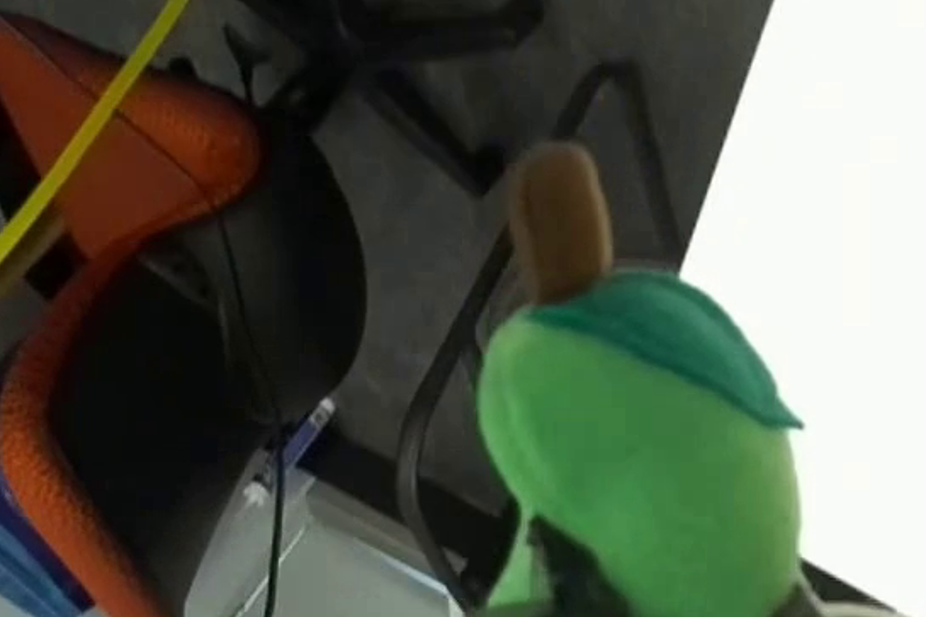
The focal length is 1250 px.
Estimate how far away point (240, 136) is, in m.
1.41
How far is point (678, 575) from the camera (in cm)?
14.2
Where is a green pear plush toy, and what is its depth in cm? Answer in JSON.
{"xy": [638, 424], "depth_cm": 15.2}
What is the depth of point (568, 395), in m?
0.16
